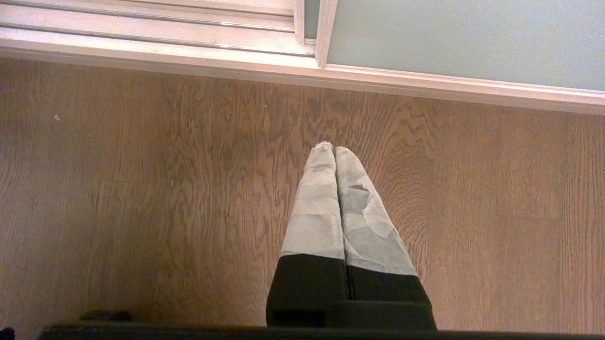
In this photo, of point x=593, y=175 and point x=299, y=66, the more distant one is point x=593, y=175.
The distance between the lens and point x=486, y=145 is 24.6 inches.
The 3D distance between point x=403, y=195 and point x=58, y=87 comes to 28.8 inches.
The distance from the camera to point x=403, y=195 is 24.3 inches.
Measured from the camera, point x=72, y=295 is 23.2 inches away.
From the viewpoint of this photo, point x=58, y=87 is 23.7 inches away.
